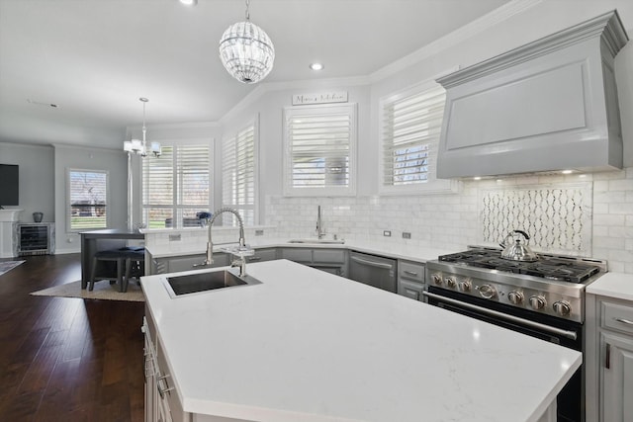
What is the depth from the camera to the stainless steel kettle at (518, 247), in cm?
220.9
